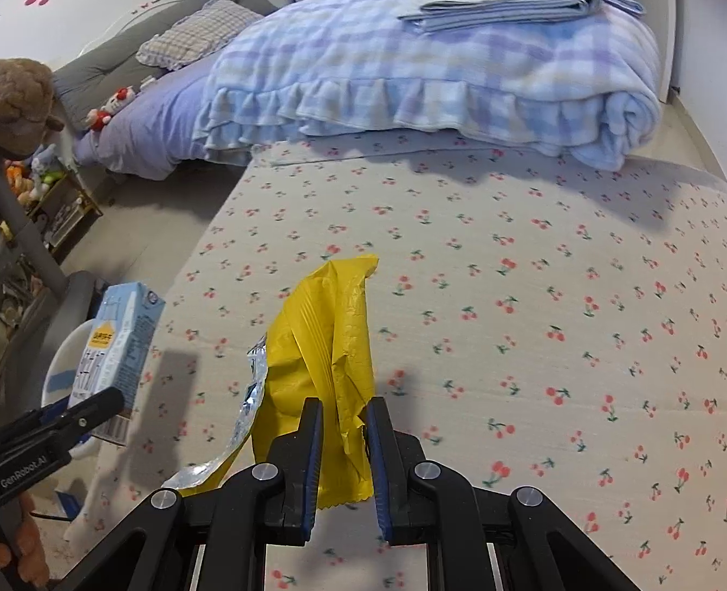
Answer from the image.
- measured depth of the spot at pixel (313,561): 157 millimetres
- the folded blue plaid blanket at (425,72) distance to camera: 283 millimetres
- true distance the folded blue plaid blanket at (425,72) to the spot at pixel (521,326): 261 millimetres
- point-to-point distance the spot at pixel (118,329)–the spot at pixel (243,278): 132 millimetres
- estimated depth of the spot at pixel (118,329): 198 millimetres
